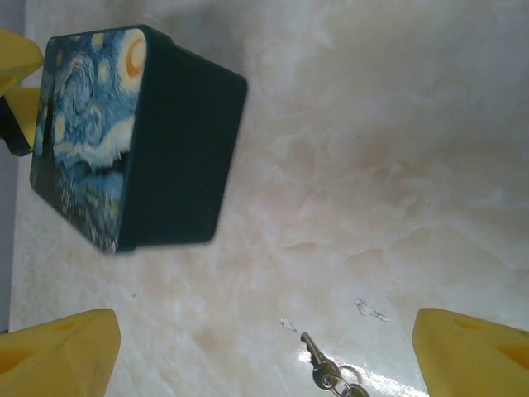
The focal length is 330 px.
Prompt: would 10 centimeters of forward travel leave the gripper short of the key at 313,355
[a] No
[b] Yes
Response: [a] No

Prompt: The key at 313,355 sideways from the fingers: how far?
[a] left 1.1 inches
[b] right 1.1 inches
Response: [b] right 1.1 inches

